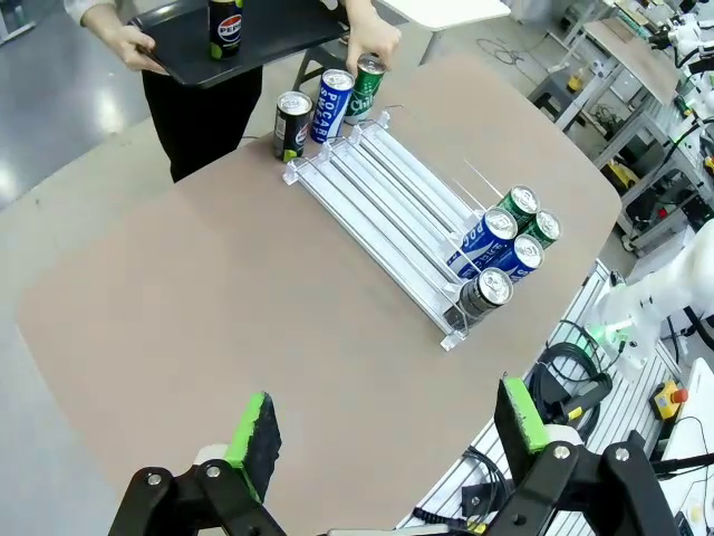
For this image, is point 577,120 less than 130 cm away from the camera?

no

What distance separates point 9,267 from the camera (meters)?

1.201 m

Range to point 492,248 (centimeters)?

54.5 cm

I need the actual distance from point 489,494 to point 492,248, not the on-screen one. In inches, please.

17.8 in

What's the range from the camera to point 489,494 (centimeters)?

63.9 cm

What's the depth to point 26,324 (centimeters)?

44.4 cm

